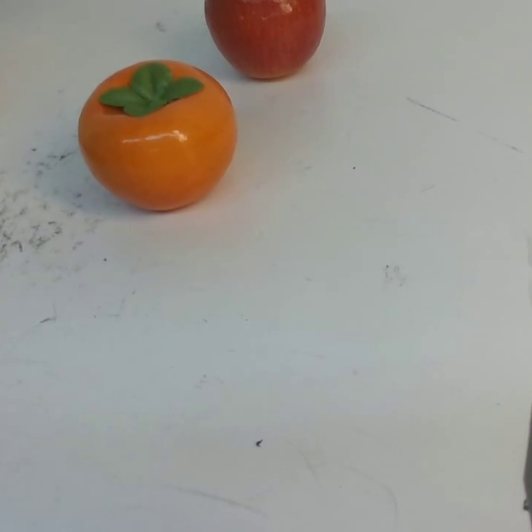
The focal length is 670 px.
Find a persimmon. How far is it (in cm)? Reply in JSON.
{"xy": [157, 137], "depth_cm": 33.3}
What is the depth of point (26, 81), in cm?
50.5
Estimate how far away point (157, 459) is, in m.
0.258
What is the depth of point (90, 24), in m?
0.572
